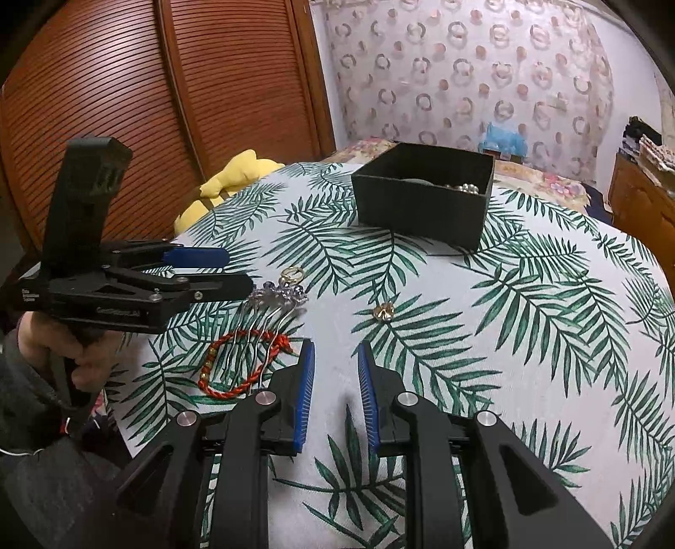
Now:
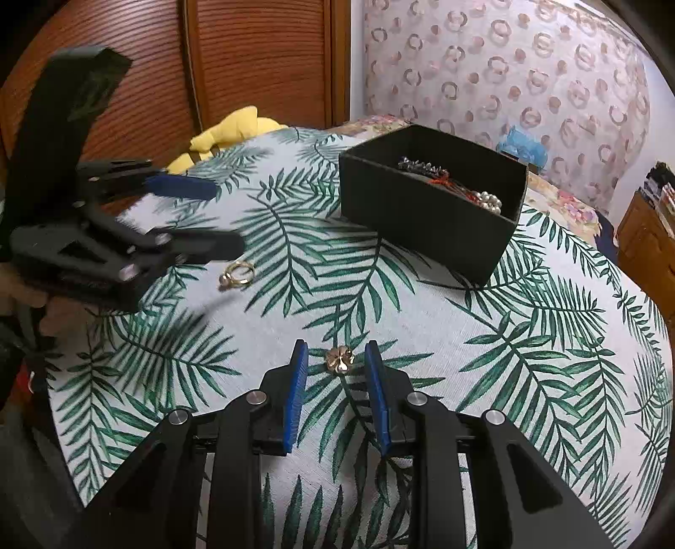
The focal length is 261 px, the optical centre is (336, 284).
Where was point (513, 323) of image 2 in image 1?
[505, 270]
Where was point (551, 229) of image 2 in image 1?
[527, 201]
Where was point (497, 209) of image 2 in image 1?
[474, 192]
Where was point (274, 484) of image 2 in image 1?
[354, 412]
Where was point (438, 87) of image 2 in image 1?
[412, 101]
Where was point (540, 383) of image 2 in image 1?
[538, 306]
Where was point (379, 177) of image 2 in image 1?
[384, 186]
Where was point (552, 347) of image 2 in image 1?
[541, 282]
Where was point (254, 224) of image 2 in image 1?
[291, 240]
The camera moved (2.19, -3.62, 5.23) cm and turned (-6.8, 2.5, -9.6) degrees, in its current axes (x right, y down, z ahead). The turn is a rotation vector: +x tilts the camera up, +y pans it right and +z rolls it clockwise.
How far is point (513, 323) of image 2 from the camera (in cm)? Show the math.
Match in image 1: (505, 270)
Lens distortion: too large to triangulate
Depth by eye ≈ 14.1 cm
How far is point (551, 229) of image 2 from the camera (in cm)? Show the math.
Match in image 1: (527, 201)
Lens distortion: too large to triangulate
Depth by eye ≈ 20.6 cm
